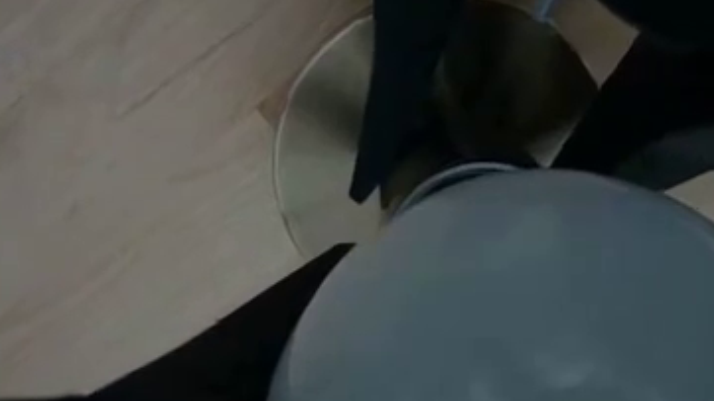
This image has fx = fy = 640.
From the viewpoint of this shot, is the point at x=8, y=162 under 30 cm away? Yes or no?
yes
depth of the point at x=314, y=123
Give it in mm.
176 mm
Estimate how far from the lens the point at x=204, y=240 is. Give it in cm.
18.4 cm
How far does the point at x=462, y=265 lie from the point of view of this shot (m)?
0.064 m
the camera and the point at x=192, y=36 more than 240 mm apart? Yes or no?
no
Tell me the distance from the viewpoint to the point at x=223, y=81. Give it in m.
0.171 m
